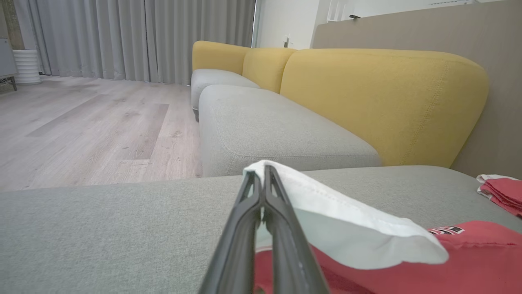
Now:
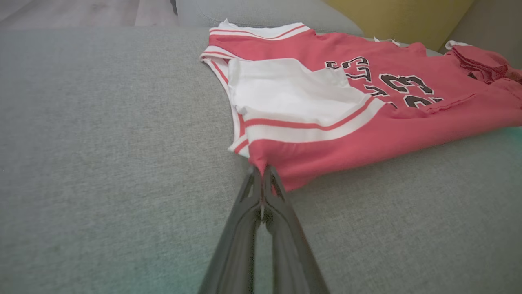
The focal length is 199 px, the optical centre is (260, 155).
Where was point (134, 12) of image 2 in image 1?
[161, 120]
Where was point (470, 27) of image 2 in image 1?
[481, 141]
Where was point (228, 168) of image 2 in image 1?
out of view
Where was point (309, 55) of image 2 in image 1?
hidden
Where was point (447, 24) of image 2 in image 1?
[457, 139]
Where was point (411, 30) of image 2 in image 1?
[424, 148]
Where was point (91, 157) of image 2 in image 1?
out of view
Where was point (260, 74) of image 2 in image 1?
out of view
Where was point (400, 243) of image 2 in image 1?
out of view
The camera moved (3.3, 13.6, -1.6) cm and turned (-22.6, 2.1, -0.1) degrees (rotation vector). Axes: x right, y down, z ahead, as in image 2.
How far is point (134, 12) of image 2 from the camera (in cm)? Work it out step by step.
Same point in image 1: (161, 120)
Lens distortion: too large to triangulate
Depth by eye ≈ 134.5 cm
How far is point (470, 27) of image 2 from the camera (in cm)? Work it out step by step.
Same point in image 1: (481, 141)
Lens distortion: too large to triangulate
Depth by eye ≈ 63.7 cm
